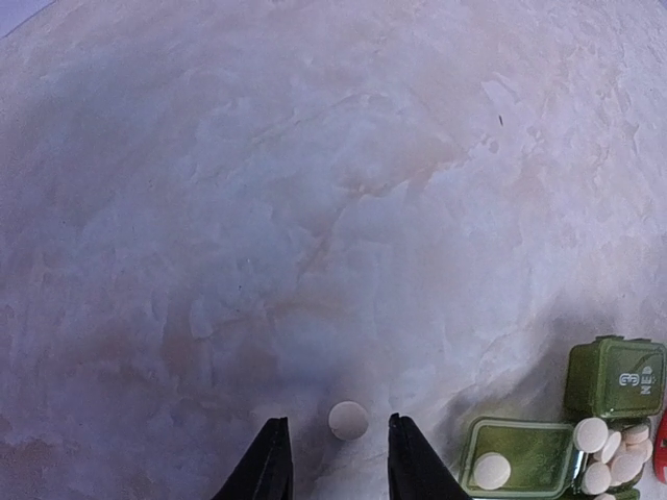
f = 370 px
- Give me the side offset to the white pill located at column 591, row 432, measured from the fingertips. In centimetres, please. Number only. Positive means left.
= -8.3
